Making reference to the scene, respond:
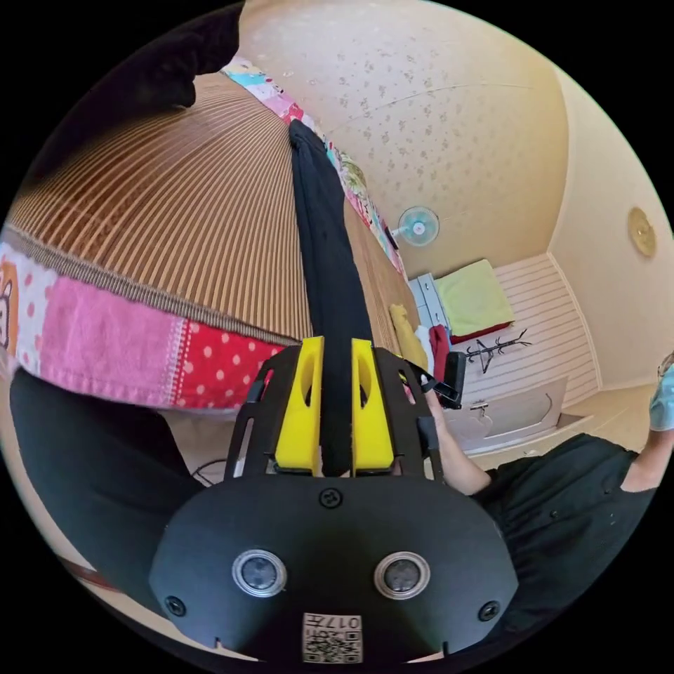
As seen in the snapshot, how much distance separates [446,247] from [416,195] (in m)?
0.939

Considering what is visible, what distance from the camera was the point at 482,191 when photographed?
1.380m

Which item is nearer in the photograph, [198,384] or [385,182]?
[198,384]

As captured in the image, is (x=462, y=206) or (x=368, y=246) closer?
(x=368, y=246)

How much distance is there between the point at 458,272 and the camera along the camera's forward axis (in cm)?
254.7

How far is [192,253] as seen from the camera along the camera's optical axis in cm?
18.1

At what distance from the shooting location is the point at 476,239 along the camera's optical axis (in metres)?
2.033

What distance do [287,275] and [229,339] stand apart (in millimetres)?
166

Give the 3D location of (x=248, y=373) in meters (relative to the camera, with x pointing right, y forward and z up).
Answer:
(-0.109, 0.222, -0.035)

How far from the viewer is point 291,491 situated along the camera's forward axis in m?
0.047

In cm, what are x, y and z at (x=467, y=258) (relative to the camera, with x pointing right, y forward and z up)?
(187.2, 236.6, 124.9)

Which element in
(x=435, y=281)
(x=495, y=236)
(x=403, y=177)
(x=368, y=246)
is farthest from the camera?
(x=435, y=281)

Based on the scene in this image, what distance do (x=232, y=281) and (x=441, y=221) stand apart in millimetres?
2470

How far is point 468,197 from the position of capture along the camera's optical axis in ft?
4.904

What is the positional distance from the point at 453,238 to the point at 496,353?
1.703 m

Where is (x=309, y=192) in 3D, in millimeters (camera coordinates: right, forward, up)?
(-79, 436, 405)

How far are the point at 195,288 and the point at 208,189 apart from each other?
0.607ft

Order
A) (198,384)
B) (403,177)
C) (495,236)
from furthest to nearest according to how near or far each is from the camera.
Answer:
1. (495,236)
2. (403,177)
3. (198,384)

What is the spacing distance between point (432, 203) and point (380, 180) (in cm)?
63.3

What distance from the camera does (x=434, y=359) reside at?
1035mm

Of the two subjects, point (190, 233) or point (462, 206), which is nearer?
point (190, 233)

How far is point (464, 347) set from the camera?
2602mm

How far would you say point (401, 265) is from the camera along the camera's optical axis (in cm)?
181.6
